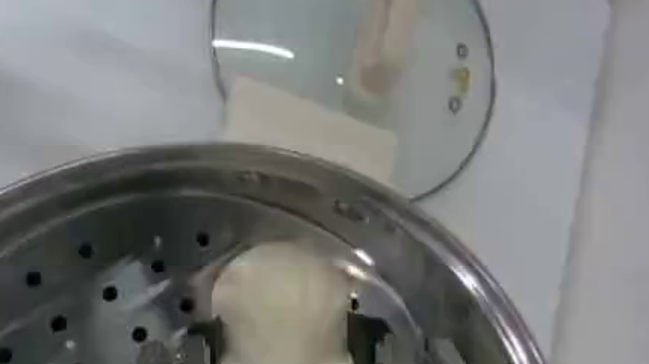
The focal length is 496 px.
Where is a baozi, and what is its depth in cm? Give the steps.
Location: (283, 306)
Endpoints: (211, 309), (348, 307)
Apparent size = sqrt((348 - 211)^2 + (309 - 307)^2) = 137 px
Physical size ≈ 5.5 cm
Distance from the camera = focal length * physical size / apparent size = 496 * 5.5 / 137 = 19.9 cm
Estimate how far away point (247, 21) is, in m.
0.42
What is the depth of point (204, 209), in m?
0.22
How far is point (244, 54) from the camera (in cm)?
41.8
